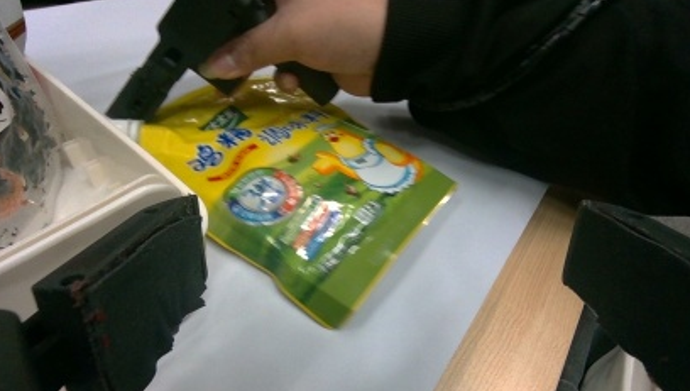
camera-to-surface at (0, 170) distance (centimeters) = 16.0
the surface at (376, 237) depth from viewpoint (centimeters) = 19.3
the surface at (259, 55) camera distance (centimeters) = 21.6
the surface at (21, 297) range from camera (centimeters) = 11.9
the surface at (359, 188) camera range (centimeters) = 21.2
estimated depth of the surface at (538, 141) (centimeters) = 23.0
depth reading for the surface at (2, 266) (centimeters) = 11.6
